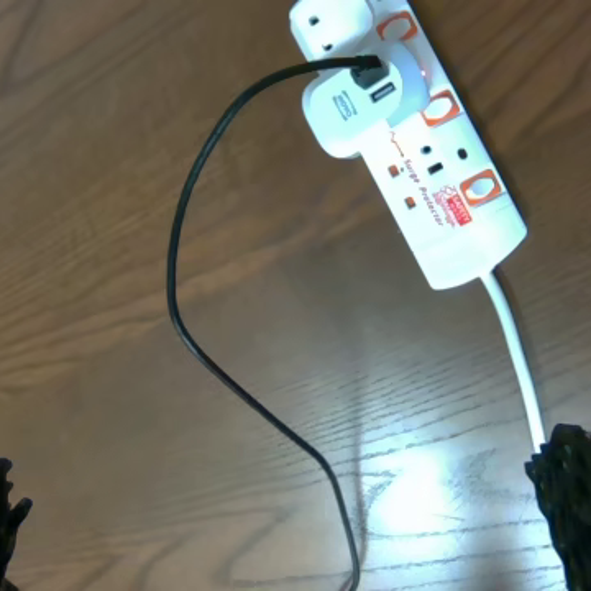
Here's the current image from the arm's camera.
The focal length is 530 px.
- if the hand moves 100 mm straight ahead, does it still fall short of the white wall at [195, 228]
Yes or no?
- I don't see a white wall.
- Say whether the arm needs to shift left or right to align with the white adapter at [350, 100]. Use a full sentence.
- From the hand's current position, the white adapter at [350, 100] is to the right.
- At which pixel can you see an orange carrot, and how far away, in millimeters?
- I don't see any orange carrot in this image.
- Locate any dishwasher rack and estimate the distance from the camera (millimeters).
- I don't see any dishwasher rack in this image.
